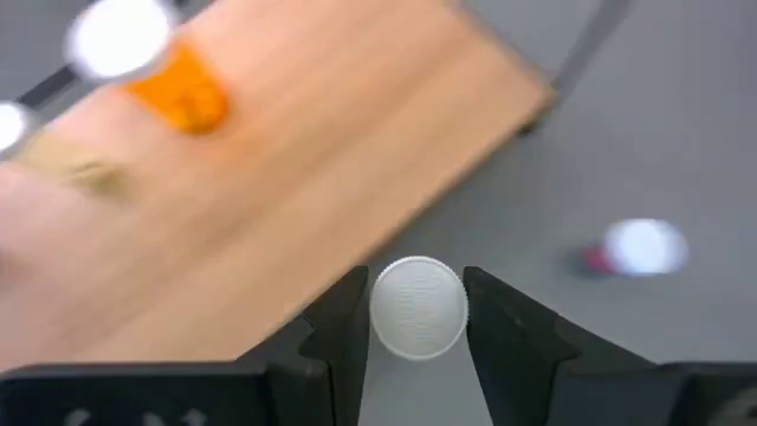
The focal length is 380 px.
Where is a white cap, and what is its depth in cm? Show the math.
Pixel: (419, 299)
Edge pixels: (419, 257), (419, 360)
Apparent size = 360 - 257 = 103 px
True size: about 2.8 cm
Depth = focal length * true size / apparent size = 380 * 2.8 / 103 = 10.3 cm
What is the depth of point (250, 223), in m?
0.22
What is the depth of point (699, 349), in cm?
22.7
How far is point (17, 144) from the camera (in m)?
0.17
